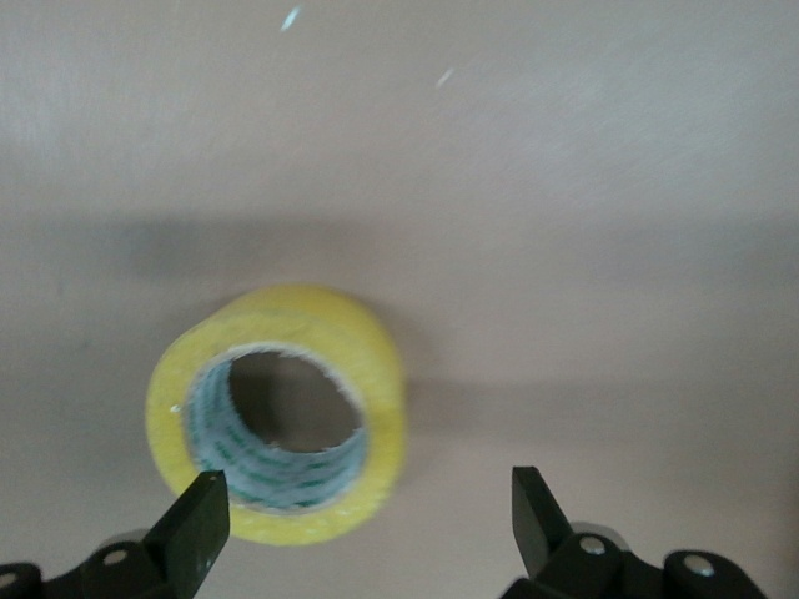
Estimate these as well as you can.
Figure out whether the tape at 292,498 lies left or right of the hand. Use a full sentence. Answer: Relative to the gripper, the tape at 292,498 is on the left.
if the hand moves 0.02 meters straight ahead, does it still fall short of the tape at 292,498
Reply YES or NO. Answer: YES.
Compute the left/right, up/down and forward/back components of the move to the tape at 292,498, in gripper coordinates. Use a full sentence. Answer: The fingertips will meet the tape at 292,498 after a gripper-frame move of 0.039 meters to the left, 0.036 meters down and 0.052 meters forward.
